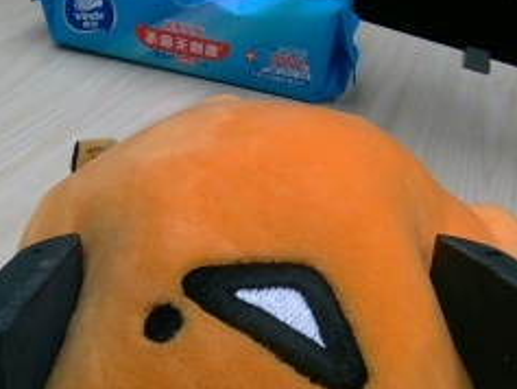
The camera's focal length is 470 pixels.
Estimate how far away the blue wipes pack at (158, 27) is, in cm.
30.4
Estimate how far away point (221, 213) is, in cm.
8.1
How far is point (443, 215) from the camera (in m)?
0.11
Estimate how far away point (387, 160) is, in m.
0.09
